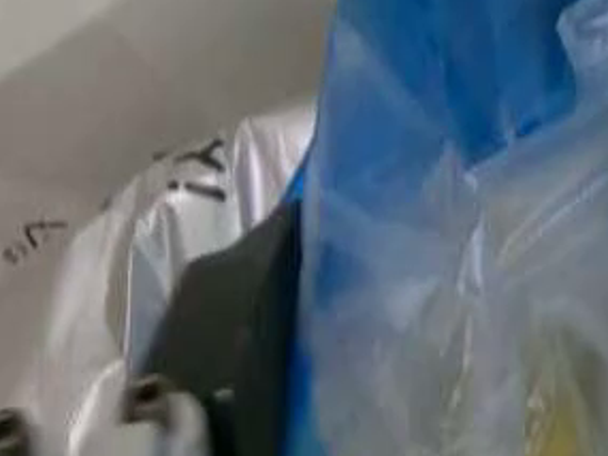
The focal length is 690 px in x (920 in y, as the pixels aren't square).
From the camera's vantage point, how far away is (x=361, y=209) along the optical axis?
5.36 inches

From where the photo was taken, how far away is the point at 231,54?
0.33m

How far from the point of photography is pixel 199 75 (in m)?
0.34

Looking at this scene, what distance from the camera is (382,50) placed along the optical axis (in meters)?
0.14

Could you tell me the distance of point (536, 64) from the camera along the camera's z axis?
0.15 m

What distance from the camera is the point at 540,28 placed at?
146 mm

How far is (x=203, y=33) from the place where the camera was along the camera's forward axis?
34.0 cm

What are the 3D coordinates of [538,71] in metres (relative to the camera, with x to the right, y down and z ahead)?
(0.051, -0.026, 0.147)

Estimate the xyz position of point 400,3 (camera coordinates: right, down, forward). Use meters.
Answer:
(0.020, -0.035, 0.145)

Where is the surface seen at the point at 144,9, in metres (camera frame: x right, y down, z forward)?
(-0.078, -0.081, 0.359)

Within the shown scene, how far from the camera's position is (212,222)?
15.8cm

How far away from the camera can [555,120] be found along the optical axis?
148 mm
